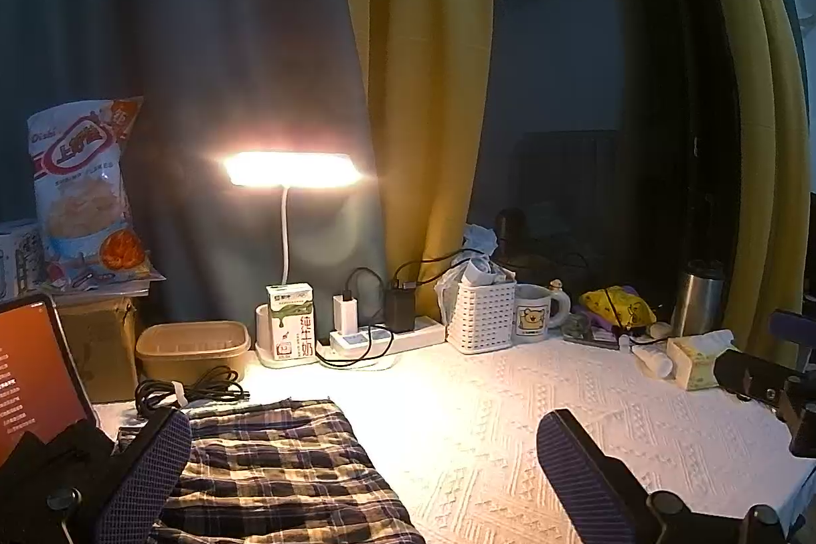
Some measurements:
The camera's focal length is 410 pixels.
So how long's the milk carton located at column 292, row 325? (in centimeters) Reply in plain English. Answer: Along its longest axis, the milk carton located at column 292, row 325 measures 11.2 centimeters.
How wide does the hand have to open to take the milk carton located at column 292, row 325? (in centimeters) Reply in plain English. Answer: The true width of the milk carton located at column 292, row 325 is 6.4 centimeters.
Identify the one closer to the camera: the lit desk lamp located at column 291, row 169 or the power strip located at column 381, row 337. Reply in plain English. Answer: In this photo, of the lit desk lamp located at column 291, row 169 and the power strip located at column 381, row 337, the one closer to the camera is the lit desk lamp.
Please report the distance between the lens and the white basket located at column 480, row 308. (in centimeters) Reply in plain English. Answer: From where the picture was taken, the white basket located at column 480, row 308 is about 62.1 centimeters away.
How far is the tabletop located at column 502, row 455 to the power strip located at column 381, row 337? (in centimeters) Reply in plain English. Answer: The 3D distance between the tabletop located at column 502, row 455 and the power strip located at column 381, row 337 comes to 29.7 centimeters.
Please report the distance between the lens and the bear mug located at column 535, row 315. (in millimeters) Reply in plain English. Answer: The depth of the bear mug located at column 535, row 315 is 659 millimeters.
